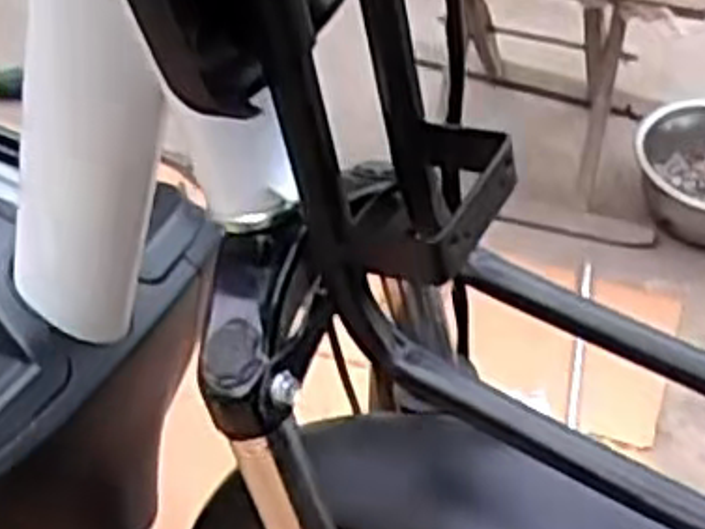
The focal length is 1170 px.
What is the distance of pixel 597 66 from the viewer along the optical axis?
44.00 inches

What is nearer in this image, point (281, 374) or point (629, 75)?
point (281, 374)

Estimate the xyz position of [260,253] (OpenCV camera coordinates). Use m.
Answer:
(-0.035, -0.004, 0.450)

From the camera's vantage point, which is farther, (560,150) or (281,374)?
(560,150)

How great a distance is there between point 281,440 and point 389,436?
0.364 feet

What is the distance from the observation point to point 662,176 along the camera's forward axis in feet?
3.84

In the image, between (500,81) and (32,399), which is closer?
(32,399)

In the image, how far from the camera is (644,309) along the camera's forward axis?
1.08 meters

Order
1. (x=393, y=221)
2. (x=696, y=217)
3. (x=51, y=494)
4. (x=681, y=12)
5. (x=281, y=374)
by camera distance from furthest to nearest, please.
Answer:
(x=696, y=217) > (x=681, y=12) > (x=51, y=494) > (x=393, y=221) > (x=281, y=374)

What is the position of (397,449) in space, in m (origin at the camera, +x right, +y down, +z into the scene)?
(0.021, 0.085, 0.535)

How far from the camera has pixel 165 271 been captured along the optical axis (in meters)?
0.59

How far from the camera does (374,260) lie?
40.5 centimetres

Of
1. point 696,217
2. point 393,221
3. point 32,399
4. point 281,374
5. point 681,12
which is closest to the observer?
point 281,374

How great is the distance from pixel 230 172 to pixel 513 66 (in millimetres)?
913

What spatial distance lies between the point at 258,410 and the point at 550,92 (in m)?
0.98

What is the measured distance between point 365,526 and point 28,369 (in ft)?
0.54

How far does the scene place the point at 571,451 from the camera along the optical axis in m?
0.41

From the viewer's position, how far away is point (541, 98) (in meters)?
1.33

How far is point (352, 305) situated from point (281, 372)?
3.5 cm

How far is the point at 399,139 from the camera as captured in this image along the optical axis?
44.0 cm

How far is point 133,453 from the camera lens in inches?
25.02

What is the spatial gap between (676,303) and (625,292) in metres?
0.05

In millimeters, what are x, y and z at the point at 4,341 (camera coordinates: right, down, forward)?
(-159, 35, 546)
